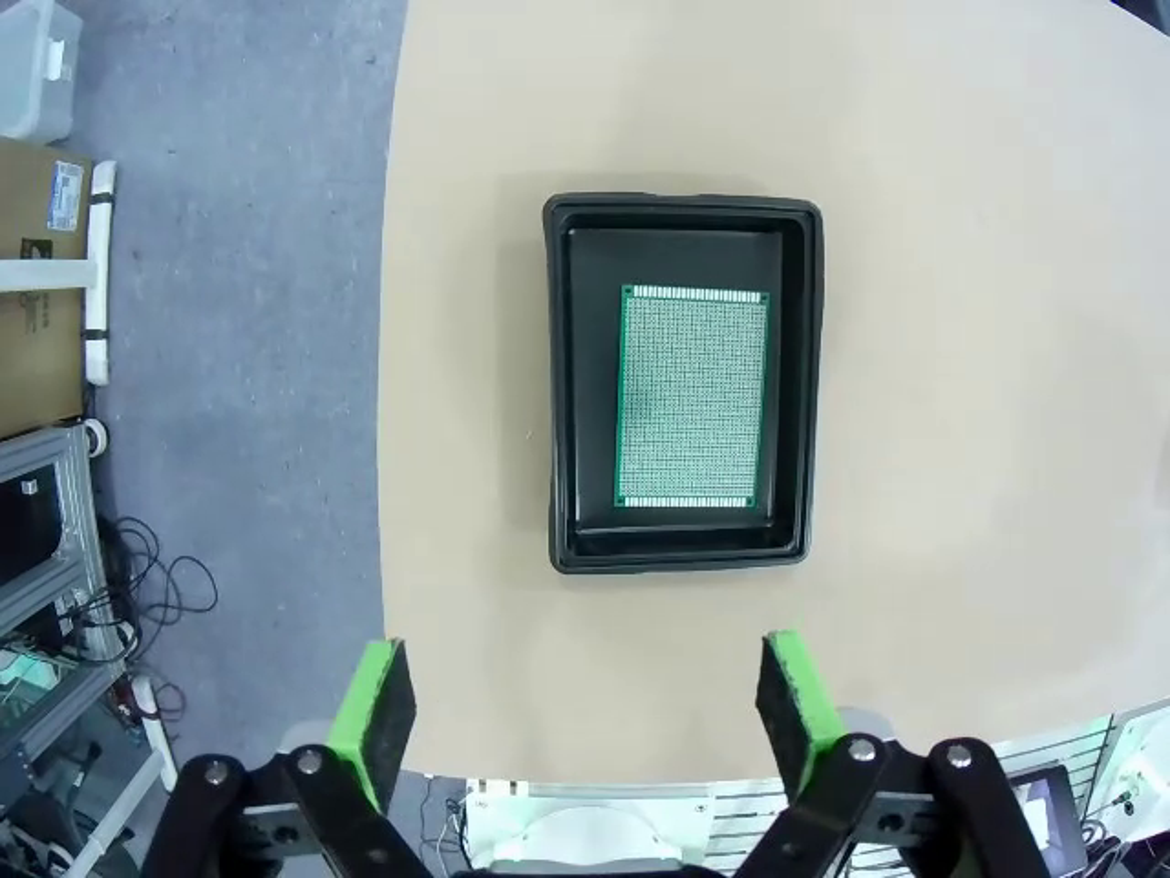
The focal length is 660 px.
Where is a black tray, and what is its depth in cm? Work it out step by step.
Position in the image: (721, 242)
Opposite edges: (682, 198), (682, 567)
Span in pixels = 567 - 198 = 369 px
True span ≈ 18.8 cm
Depth = focal length * true span / span in pixels = 660 * 18.8 / 369 = 33.6 cm
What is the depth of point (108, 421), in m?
1.207
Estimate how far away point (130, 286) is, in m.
1.145
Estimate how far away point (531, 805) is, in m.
0.554
